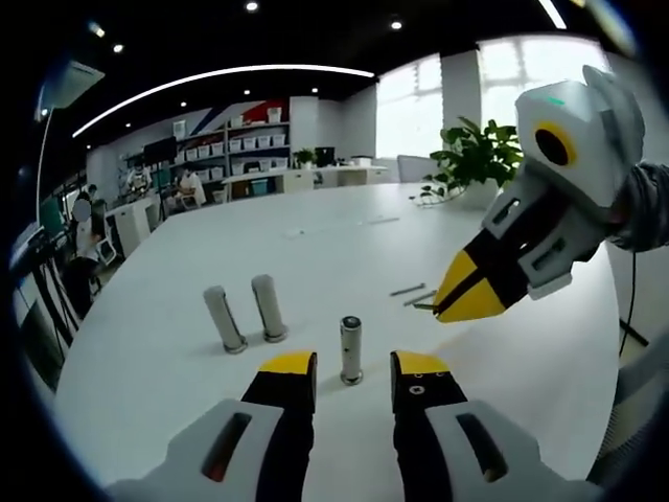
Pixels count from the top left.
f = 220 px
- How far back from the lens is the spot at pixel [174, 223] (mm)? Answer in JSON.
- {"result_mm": 637}
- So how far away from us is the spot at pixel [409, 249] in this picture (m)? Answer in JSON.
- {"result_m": 0.392}
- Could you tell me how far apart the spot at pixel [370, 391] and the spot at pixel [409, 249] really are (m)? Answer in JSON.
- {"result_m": 0.285}
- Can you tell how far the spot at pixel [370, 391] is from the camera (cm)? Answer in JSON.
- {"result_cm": 14.9}
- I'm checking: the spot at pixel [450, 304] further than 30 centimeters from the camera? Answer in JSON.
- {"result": false}
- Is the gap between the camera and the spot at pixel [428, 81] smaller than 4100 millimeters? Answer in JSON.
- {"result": true}
